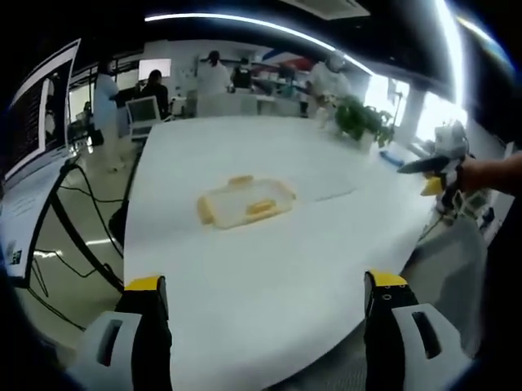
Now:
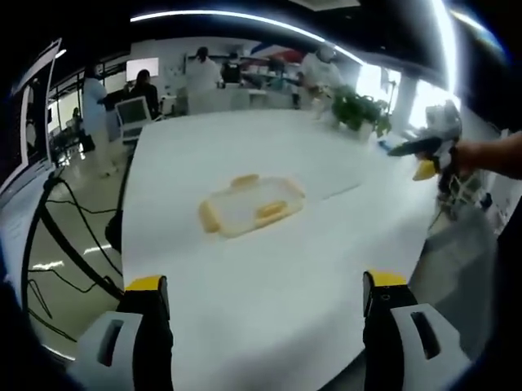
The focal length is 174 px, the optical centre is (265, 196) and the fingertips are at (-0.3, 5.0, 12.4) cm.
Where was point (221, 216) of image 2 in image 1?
[216, 210]
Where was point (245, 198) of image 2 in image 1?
[239, 196]
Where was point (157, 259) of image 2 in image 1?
[157, 246]
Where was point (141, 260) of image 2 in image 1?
[142, 245]
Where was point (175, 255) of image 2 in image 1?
[173, 242]
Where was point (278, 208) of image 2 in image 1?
[267, 206]
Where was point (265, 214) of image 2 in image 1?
[255, 211]
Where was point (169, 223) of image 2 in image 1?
[169, 214]
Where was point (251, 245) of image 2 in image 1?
[240, 237]
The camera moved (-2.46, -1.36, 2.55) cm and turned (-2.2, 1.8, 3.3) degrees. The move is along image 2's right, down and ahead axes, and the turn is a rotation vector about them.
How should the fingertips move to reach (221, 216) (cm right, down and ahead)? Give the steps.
Same point in image 1: (216, 210)
Lens distortion: small
Corrected for the turn = (216, 210) rotated by (2.2, -1.8, -3.3) degrees = (211, 206)
Disparity in x = 211 - 221 = -10 px
Pixels from centre = 211 - 265 = -54 px
Depth = (focal length * move right - pixels from centre * move ahead) / disparity = (174 * (-2.46) - (-54) * 2.55) / (-10) = (-428.04 - (-137.7)) / (-10) = -290.34 / (-10) = 29.0 cm
Right of the camera: about -7.6 cm
Down from the camera: about 3.5 cm
From the fingertips = (right, down, depth) - fingertips = (-7.6, 3.5, 29.0) - (-0.3, 5.0, 12.4) = (-7.3, -1.5, 16.6) cm
Between the fingers? no
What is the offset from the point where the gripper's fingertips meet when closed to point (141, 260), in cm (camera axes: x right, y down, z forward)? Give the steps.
Same point in image 1: (142, 245)
Lens distortion: too large to triangulate
Estimated depth: about 20.1 cm
Right of the camera: about -19.0 cm
Down from the camera: about 9.8 cm
From the fingertips = (right, down, depth) - fingertips = (-19.0, 9.8, 20.1) - (-0.3, 5.0, 12.4) = (-18.7, 4.8, 7.7) cm
Between the fingers? no
